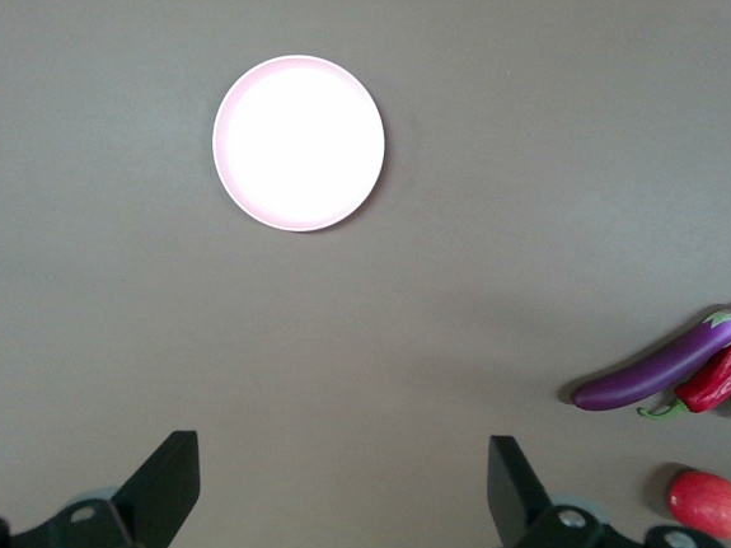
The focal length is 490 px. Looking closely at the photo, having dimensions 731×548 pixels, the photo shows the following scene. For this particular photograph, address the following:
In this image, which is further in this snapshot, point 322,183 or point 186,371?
point 186,371

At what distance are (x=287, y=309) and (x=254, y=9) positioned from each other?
35.6 centimetres

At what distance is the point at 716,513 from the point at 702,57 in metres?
0.53

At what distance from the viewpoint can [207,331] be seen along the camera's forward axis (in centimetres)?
62.2

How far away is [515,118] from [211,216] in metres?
0.38

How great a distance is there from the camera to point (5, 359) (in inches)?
24.98

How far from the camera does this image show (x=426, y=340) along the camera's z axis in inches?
24.19

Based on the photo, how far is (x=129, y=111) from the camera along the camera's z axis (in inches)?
23.32

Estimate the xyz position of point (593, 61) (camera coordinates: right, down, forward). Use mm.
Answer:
(266, -248, 568)

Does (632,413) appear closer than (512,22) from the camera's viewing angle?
No

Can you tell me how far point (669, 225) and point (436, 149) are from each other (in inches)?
11.75

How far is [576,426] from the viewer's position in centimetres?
62.3

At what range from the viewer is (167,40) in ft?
1.91

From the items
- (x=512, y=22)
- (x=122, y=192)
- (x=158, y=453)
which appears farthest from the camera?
(x=122, y=192)

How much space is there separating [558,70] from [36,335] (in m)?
0.72

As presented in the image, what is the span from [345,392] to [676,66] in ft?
1.83

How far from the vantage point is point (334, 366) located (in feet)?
2.04

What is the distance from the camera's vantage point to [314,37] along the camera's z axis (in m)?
0.57

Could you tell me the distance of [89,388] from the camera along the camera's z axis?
63.6cm

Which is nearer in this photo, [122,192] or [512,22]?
[512,22]

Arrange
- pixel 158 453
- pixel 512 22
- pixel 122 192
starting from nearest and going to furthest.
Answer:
pixel 158 453
pixel 512 22
pixel 122 192

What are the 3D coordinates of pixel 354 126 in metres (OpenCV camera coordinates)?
(-0.013, -0.172, 0.576)

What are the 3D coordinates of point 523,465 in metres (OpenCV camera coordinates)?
(0.041, 0.050, 0.128)
